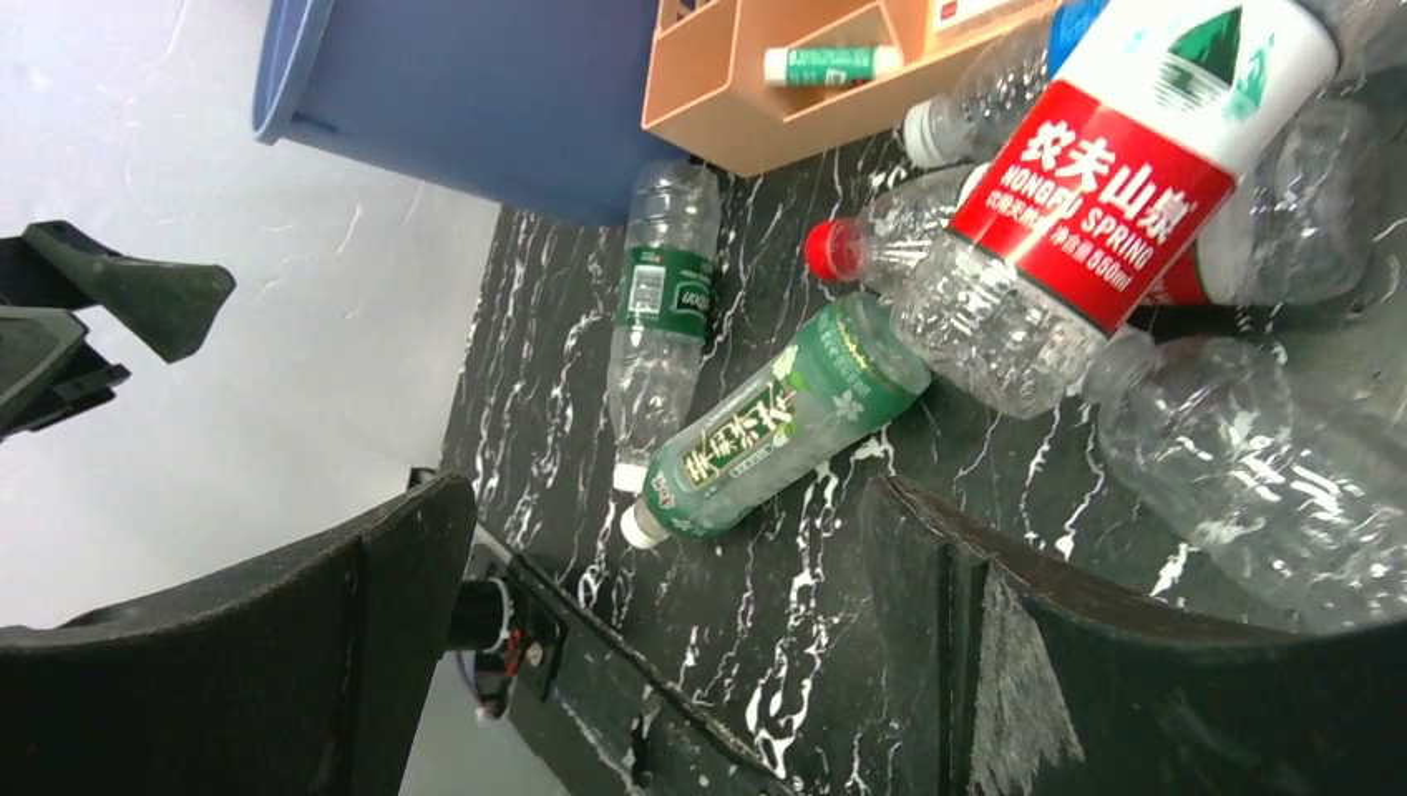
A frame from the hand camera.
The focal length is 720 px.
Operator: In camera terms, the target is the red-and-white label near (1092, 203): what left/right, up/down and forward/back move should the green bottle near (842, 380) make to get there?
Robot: Right 43 millimeters / up 44 millimeters / back 138 millimeters.
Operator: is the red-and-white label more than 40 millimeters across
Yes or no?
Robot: Yes.
